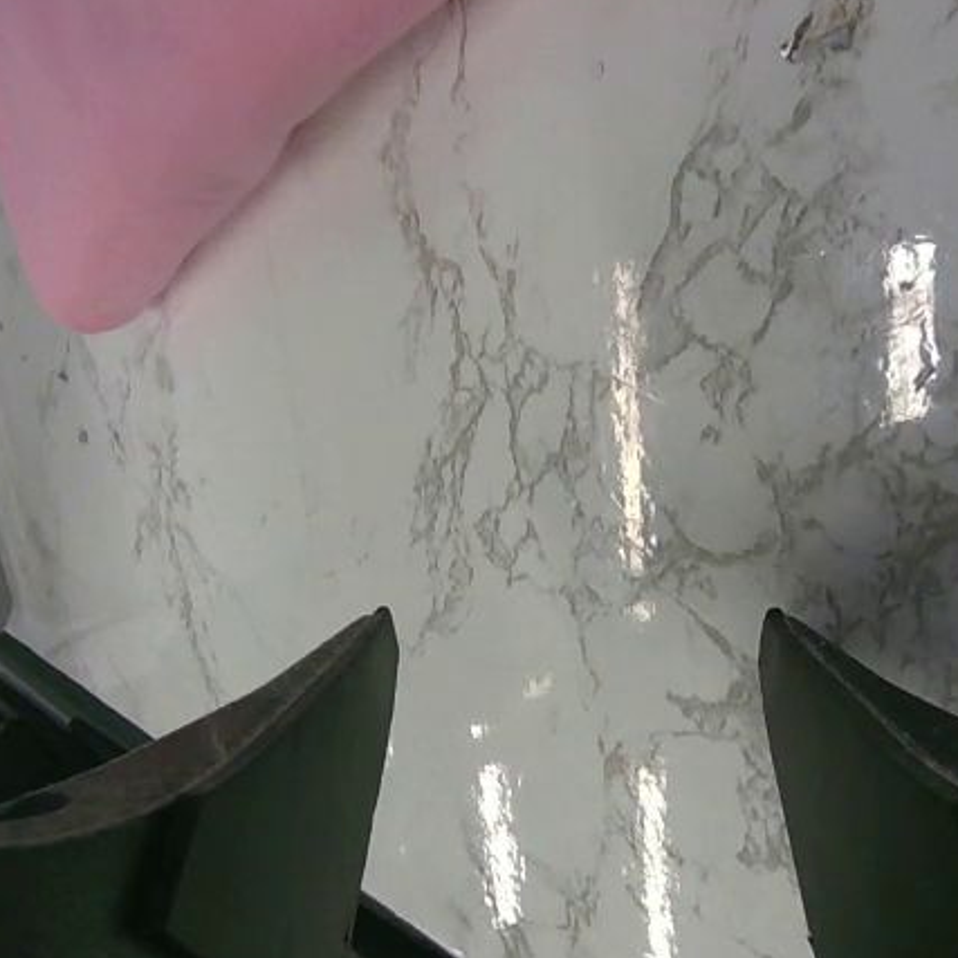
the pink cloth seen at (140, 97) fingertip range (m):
0.15
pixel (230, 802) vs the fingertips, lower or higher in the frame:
lower
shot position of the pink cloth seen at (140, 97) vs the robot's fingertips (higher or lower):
higher
